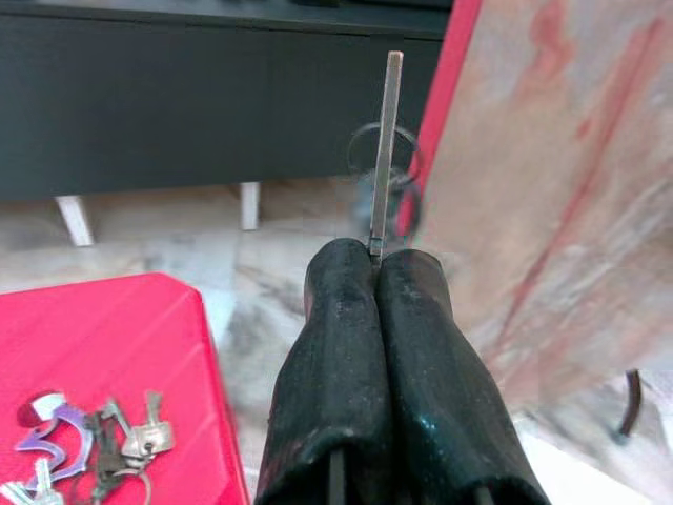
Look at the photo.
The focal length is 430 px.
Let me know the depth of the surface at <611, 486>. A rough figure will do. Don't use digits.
eighty centimetres
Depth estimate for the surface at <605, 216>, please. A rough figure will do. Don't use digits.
thirty-three centimetres
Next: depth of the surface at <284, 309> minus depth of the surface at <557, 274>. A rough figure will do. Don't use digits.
fifty-nine centimetres
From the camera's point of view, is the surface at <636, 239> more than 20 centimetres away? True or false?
true
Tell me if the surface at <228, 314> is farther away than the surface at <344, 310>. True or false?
true
